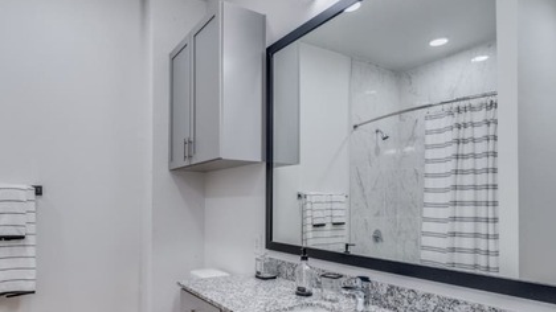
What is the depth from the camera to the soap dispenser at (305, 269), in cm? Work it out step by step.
Opposite edges: (304, 248), (304, 296)
True size across the line of sight ≈ 22.8 cm
Size in pixels = 296 - 248 = 48 px
Focal length ≈ 360 px
Distance from the camera = focal length × true size / size in pixels = 360 × 22.8 / 48 = 171.0 cm
